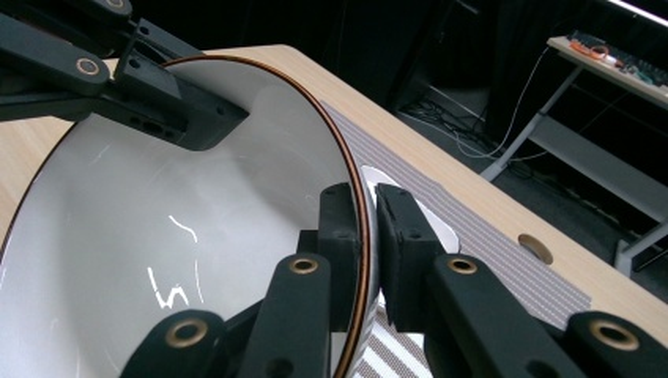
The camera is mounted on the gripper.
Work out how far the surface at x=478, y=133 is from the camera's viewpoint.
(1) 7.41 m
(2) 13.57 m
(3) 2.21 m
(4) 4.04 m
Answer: 3
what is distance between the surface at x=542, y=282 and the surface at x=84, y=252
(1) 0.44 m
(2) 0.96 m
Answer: 1
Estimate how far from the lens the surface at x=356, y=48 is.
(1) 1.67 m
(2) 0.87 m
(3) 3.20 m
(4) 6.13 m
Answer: 1
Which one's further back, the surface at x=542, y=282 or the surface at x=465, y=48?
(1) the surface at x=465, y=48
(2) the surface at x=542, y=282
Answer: 1
